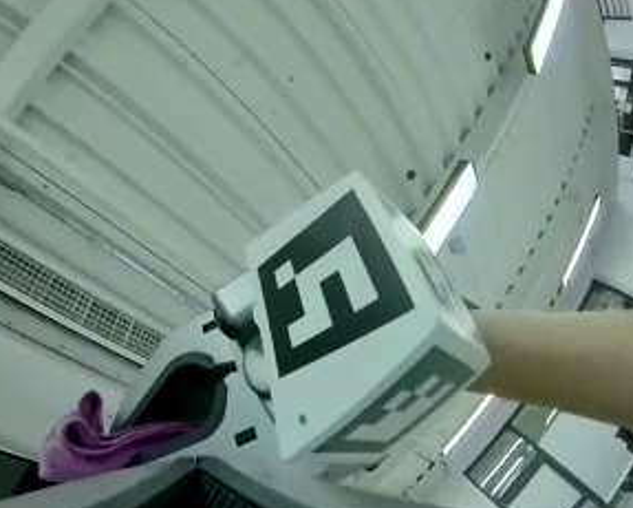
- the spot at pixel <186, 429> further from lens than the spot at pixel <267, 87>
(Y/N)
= N
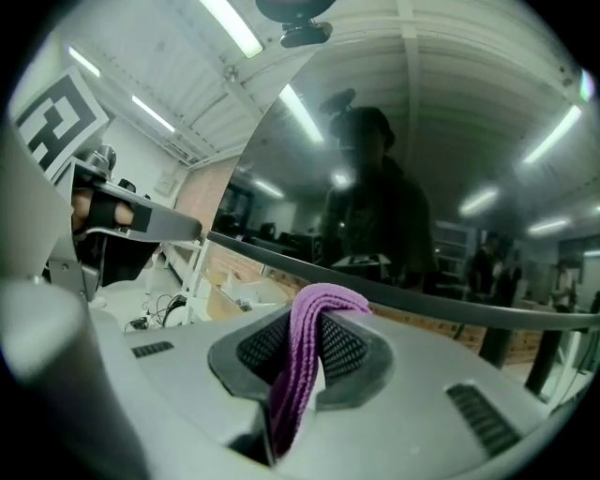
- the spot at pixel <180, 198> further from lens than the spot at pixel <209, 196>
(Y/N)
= Y
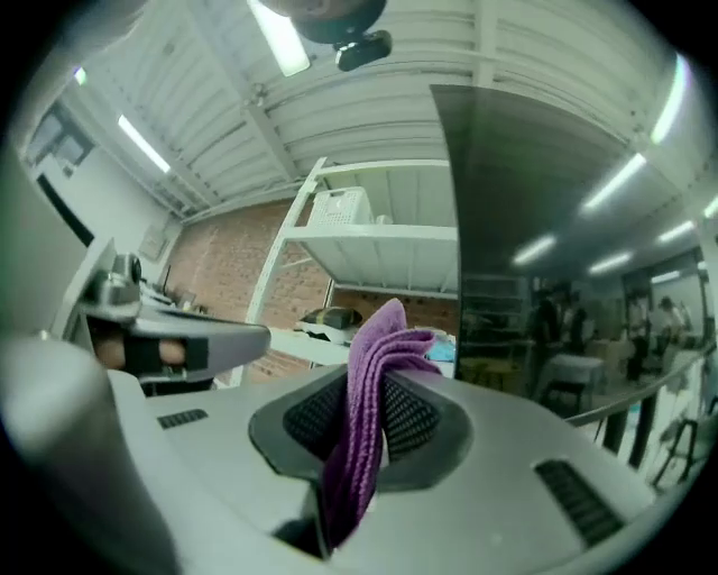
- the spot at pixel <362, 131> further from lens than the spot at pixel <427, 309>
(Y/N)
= Y
